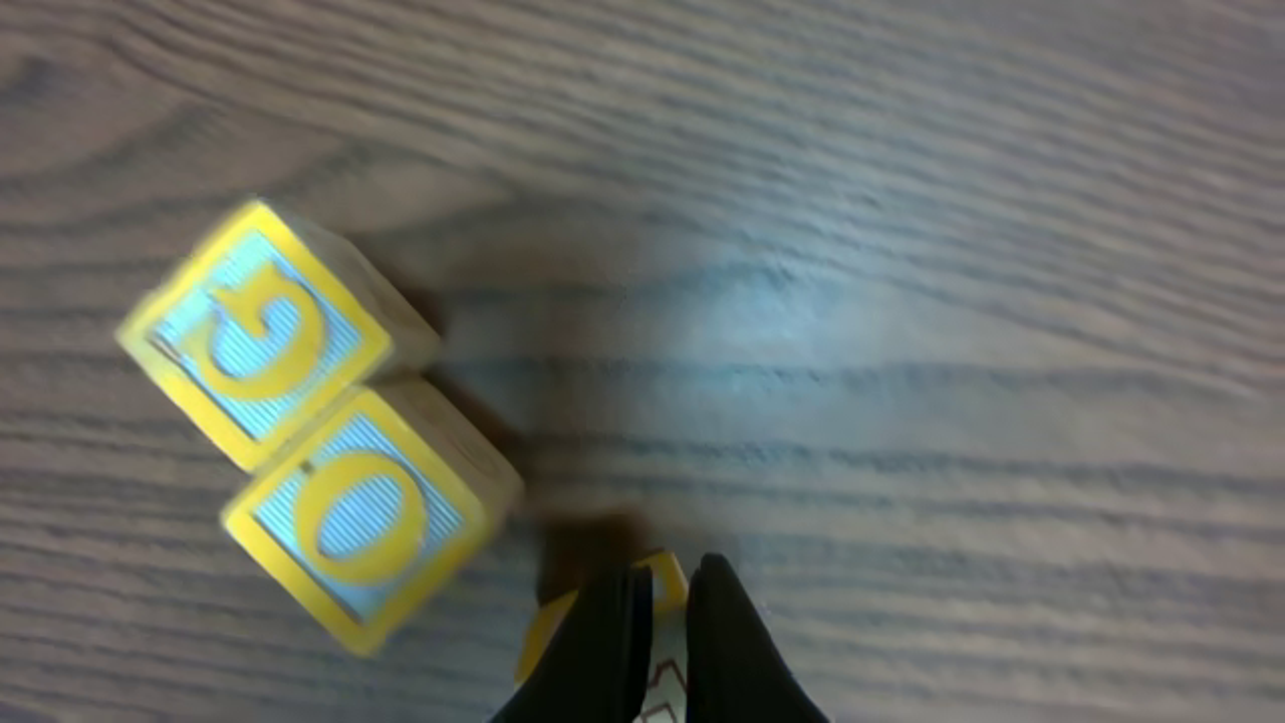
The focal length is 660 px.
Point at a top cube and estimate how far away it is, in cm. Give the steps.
Pixel: (274, 324)
Opposite edges: (194, 252), (335, 398)
Span in pixels = √((335 − 194)² + (398 − 252)²) = 203 px
Actual span ≈ 2.9 cm
Distance = focal length × actual span / span in pixels = 660 × 2.9 / 203 = 9.4 cm
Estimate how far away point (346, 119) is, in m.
0.125
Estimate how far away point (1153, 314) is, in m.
0.130
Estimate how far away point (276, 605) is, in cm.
12.4
